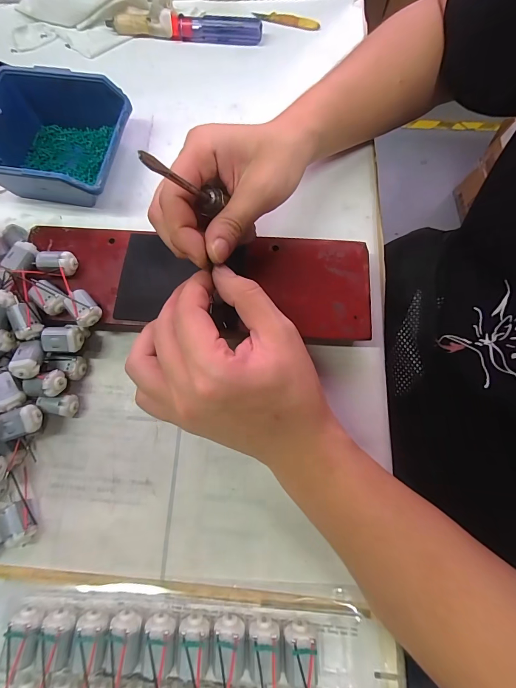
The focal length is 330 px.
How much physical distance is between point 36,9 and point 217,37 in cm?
22.2

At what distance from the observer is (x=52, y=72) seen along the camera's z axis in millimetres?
259

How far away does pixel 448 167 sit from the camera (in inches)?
47.04

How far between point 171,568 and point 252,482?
0.255ft

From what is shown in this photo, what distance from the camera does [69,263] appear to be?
0.249 metres

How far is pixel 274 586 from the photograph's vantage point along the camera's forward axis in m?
0.250

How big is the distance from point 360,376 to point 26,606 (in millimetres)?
285

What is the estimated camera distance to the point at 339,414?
271 millimetres

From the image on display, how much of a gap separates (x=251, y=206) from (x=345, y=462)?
0.163 meters

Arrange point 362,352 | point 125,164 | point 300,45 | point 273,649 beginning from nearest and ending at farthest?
point 273,649
point 362,352
point 125,164
point 300,45

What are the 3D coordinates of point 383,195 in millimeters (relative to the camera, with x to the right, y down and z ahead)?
(494, -595, 1266)

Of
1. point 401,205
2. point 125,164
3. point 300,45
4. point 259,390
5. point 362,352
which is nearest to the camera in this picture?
point 259,390

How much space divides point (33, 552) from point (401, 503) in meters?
0.254

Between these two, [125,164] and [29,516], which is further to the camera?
[125,164]

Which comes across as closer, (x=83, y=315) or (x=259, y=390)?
(x=259, y=390)

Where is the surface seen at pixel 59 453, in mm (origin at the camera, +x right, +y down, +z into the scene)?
(-156, 82, 263)

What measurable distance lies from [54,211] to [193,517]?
0.301 metres

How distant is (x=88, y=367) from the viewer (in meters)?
0.274

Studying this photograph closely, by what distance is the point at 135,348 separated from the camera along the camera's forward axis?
0.666 ft

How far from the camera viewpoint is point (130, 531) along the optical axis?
0.831 ft

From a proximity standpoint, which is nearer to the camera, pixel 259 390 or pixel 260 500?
pixel 259 390

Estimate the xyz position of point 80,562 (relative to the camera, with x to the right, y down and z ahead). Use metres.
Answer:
(-0.126, 0.151, 0.250)

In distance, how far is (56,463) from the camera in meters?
0.262
